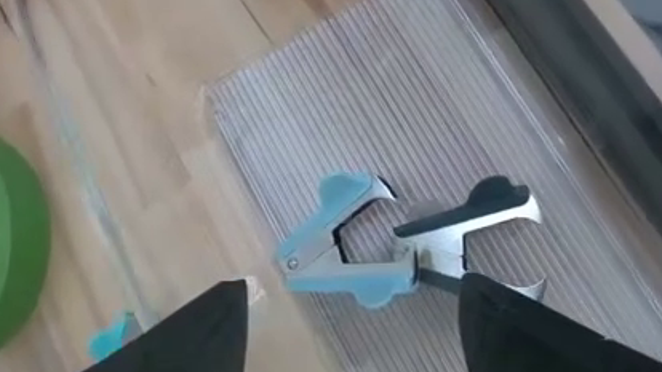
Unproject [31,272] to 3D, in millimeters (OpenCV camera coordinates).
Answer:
(-134, 39, 224)

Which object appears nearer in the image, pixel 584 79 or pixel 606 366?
pixel 606 366

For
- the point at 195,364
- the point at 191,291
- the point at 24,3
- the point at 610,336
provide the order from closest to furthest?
the point at 195,364 < the point at 610,336 < the point at 191,291 < the point at 24,3

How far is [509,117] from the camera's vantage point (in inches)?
8.58

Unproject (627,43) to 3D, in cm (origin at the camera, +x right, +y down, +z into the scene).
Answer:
(11.1, -5.3, 19.9)

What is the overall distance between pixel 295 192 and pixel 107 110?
0.101 metres

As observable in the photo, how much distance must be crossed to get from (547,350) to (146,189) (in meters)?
0.199

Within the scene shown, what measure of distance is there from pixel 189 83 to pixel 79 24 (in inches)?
2.72

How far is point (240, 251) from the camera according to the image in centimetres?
22.4

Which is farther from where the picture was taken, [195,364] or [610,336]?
[610,336]

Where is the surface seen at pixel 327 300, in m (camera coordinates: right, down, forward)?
(-0.002, 0.048, 0.215)

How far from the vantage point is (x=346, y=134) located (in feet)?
0.743

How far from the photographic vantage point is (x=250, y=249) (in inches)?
8.79

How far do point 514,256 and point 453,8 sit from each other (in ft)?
0.357

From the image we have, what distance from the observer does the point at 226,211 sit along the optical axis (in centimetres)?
22.8

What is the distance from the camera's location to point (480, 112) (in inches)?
8.66

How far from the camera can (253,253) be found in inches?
8.78

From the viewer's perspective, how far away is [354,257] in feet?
0.713

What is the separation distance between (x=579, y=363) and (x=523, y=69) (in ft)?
0.571

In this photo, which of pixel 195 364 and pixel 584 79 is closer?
pixel 195 364

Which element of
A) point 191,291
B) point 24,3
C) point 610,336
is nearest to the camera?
point 610,336

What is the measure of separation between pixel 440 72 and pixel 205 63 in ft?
0.351

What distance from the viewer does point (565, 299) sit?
203 millimetres
